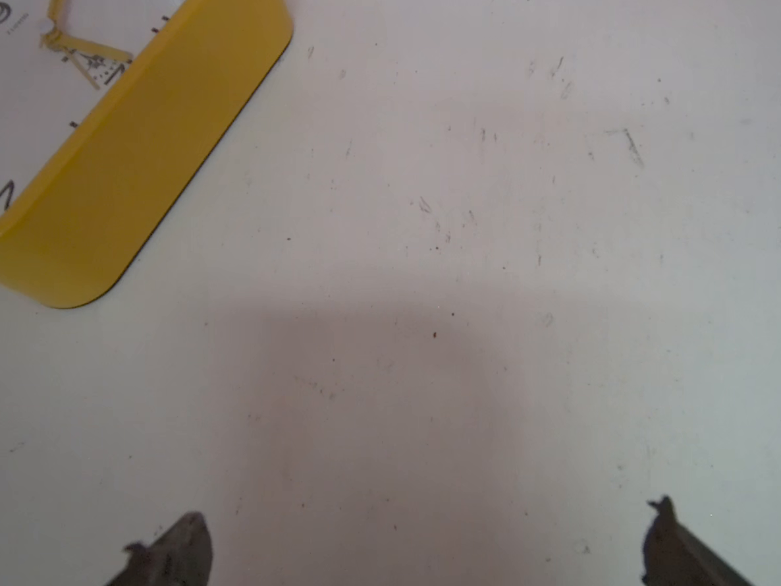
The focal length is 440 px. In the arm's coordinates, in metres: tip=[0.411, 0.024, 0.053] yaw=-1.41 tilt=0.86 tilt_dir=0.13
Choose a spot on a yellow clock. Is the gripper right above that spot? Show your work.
Yellow clock: at (129, 173)
Spot straight below the gripper: (418, 524)
Gap right in the picture ≈ -0.093 m
Gap up in the picture ≈ 0.096 m
Picture right, in the arm's axes = (cos(yaw), sin(yaw)) = (cos(-1.41), sin(-1.41)) = (0.160, -0.987)
Picture up, in the arm's axes = (-sin(yaw), cos(yaw)) = (0.987, 0.160)
Move = gap right × picture right + gap up × picture up = -0.093 × (0.160, -0.987) + 0.096 × (0.987, 0.160) = (0.080, 0.107) m
Target = tip + move = (0.411, 0.024) + (0.080, 0.107) = (0.491, 0.131) m
Length of the move = √(0.080² + 0.107²) = 0.134 m
Lined up (within 0.02 m)? 0.134 ≥ 0.02, so no
